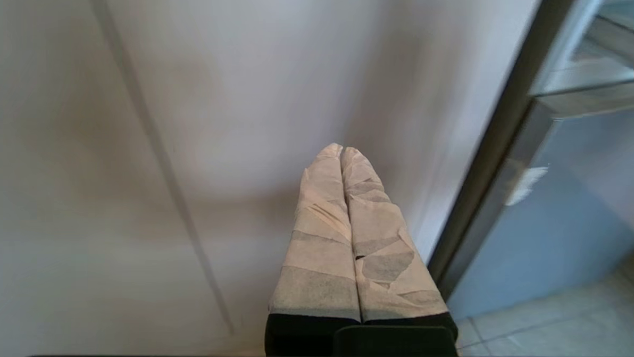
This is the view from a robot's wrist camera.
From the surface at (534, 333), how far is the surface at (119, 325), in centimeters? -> 115.2 centimetres
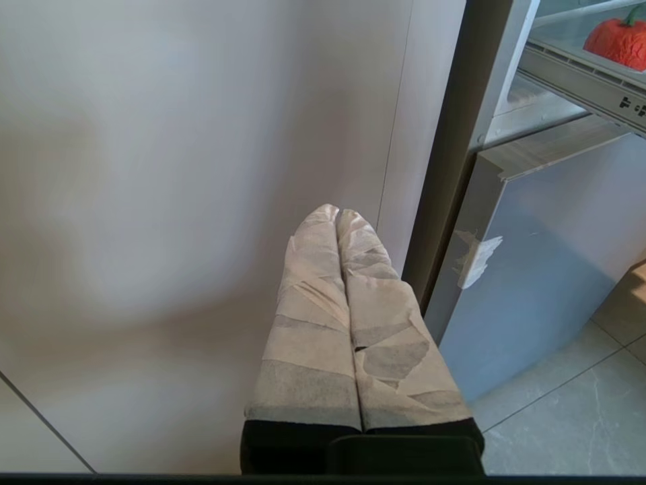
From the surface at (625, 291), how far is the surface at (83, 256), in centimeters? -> 154.7 centimetres
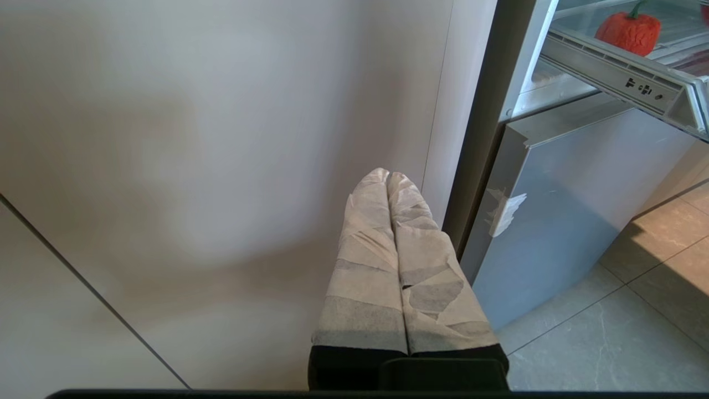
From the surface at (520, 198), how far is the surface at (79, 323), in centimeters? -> 63.7 centimetres
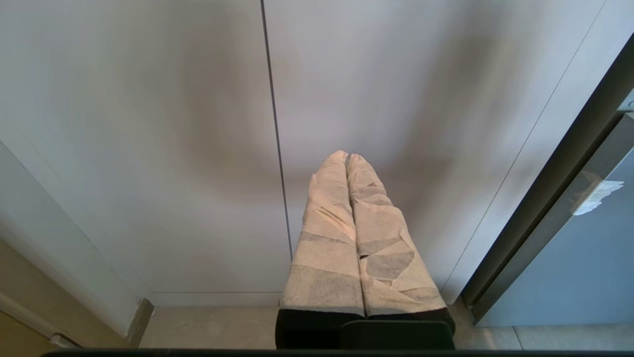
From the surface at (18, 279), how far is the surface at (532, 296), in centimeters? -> 118.2 centimetres
